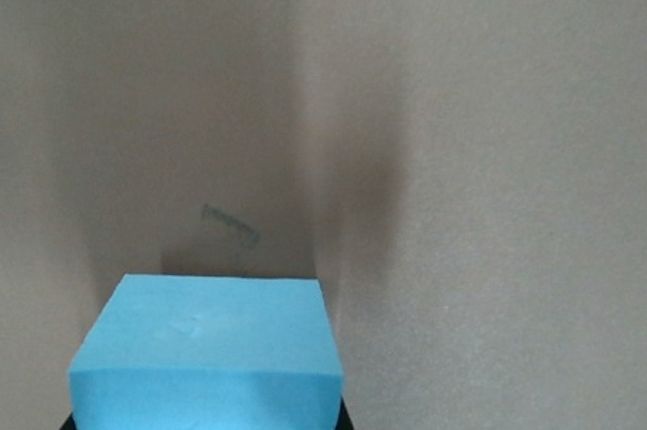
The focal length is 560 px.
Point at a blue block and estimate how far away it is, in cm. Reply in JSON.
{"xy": [207, 377], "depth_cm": 11.7}
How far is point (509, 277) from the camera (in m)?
0.167
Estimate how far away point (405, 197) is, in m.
0.165
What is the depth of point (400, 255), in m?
0.170
